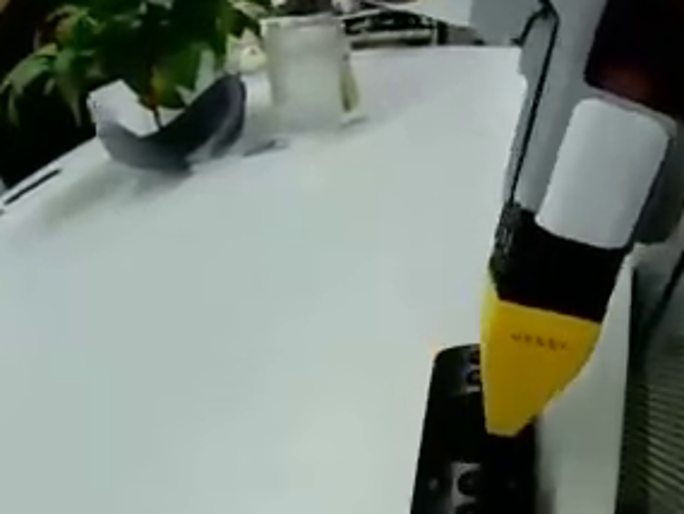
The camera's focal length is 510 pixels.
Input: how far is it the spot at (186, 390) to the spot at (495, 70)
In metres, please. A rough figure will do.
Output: approx 0.84 metres
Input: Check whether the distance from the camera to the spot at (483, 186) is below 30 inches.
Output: yes
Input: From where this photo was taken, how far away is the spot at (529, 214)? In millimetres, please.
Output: 100 millimetres.
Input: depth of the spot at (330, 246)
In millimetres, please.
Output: Somewhere near 317 millimetres.
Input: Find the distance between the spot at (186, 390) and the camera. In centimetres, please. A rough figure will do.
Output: I'd estimate 22 centimetres.
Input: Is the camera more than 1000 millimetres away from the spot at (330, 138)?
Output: no
